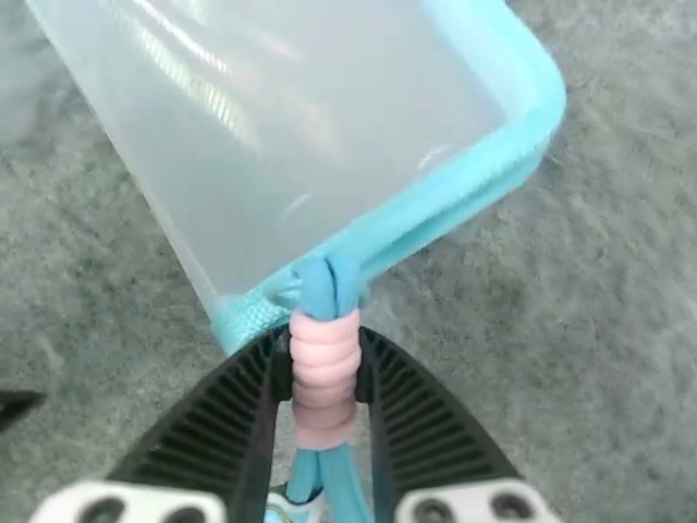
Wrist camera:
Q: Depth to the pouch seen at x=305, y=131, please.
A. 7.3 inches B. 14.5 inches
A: A
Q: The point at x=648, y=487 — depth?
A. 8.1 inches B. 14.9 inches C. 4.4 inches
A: A
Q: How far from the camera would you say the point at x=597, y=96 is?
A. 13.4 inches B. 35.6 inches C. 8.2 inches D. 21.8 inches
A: C
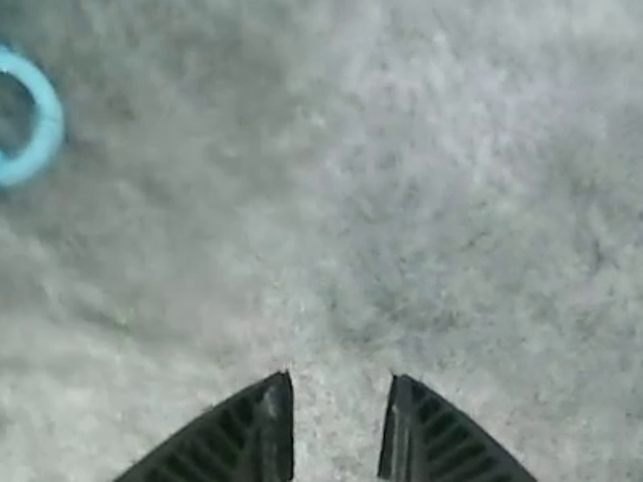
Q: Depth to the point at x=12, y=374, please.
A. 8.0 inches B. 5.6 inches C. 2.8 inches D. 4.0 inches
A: B
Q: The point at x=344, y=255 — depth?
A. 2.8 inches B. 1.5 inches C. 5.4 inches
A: C
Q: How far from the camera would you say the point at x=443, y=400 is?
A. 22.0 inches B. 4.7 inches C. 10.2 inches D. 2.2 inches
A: B
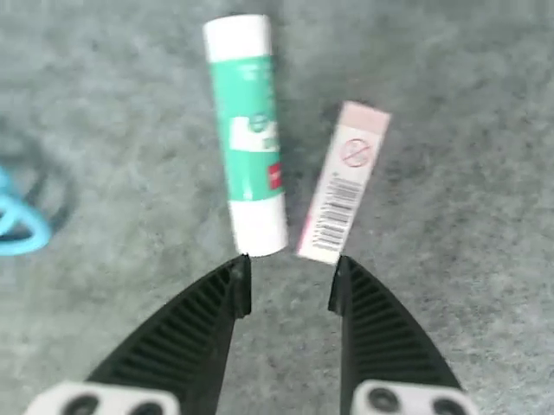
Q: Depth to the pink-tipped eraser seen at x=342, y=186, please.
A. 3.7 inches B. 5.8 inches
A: B
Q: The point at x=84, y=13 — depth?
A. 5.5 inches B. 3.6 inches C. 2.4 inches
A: A
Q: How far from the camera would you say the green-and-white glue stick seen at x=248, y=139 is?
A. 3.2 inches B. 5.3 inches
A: B
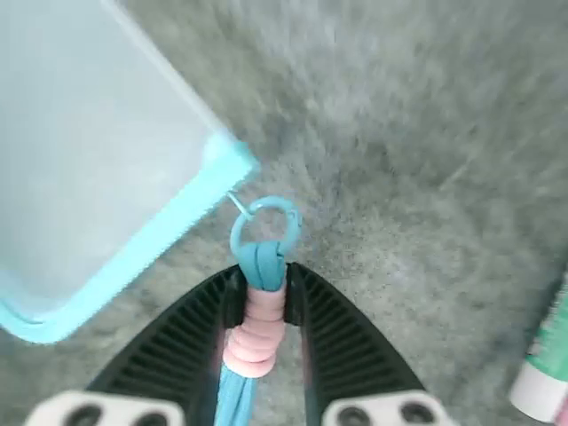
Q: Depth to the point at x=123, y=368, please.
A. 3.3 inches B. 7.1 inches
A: A
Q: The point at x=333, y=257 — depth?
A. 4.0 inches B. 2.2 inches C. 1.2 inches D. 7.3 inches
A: D
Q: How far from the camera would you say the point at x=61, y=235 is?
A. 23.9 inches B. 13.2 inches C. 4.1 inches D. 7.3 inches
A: D
